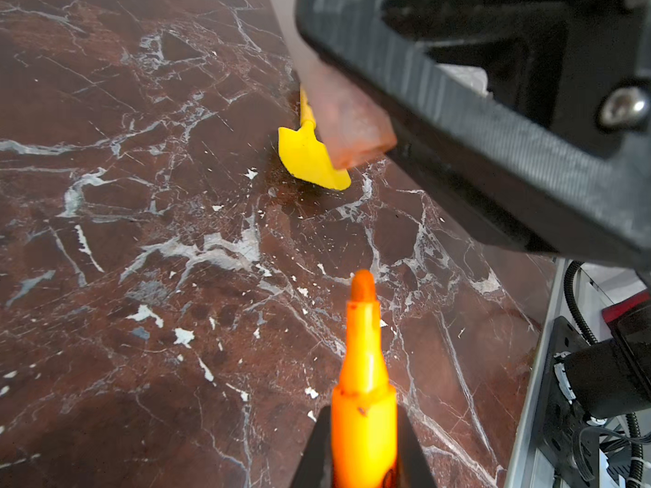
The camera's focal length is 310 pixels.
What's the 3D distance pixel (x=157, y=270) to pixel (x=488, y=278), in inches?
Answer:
Somewhere around 13.6 inches.
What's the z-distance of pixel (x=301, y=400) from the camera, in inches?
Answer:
It's about 7.7 inches away.
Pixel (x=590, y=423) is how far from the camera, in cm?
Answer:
The depth is 28.6 centimeters.
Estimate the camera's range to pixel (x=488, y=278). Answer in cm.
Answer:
Around 36.5 centimeters.
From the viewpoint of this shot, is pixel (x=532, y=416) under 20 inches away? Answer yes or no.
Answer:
yes
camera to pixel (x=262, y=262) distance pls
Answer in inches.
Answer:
Depth: 9.3 inches.
